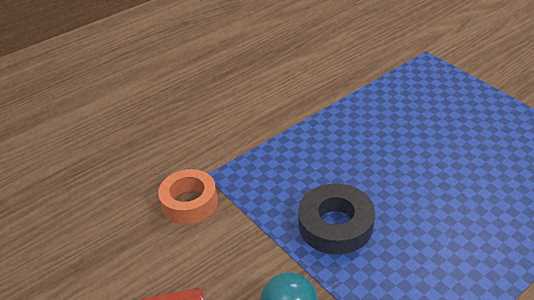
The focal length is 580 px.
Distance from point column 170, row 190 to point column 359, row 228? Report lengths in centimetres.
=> 18 cm
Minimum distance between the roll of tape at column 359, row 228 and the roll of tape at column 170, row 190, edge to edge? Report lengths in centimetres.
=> 8 cm
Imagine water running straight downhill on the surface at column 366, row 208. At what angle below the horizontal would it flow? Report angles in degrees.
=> 0°
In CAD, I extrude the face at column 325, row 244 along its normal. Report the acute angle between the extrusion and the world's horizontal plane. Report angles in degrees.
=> 0°
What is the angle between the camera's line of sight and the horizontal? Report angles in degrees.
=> 42°
